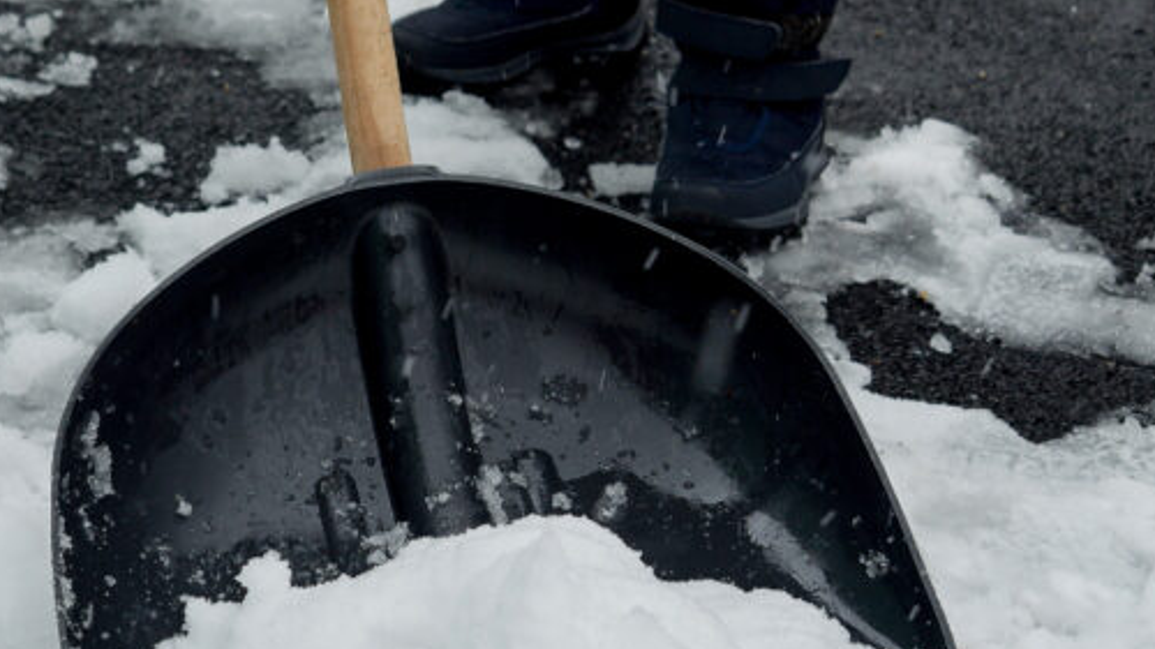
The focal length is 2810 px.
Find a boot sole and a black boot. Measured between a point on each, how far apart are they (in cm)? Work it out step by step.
Boot sole: pixel (537, 58), depth: about 238.4 cm
Black boot: pixel (744, 88), depth: about 214.7 cm
Gap across the image: about 15.0 cm
Depth gap = 238.4 - 214.7 = 23.7 cm
Straight-line distance = sqrt(gap across the image^2 + depth gap^2) = sqrt(15.0^2 + 23.7^2) = 28.0 cm
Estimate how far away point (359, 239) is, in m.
1.74
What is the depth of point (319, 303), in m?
1.75
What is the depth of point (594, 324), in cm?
175.1
